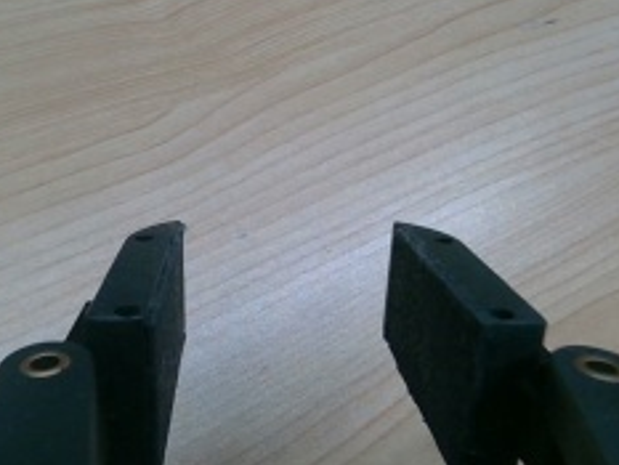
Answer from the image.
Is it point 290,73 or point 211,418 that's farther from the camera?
point 290,73
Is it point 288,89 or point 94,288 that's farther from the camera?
point 288,89
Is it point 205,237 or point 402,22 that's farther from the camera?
point 402,22
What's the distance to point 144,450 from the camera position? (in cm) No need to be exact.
8
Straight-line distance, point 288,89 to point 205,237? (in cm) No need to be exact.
7
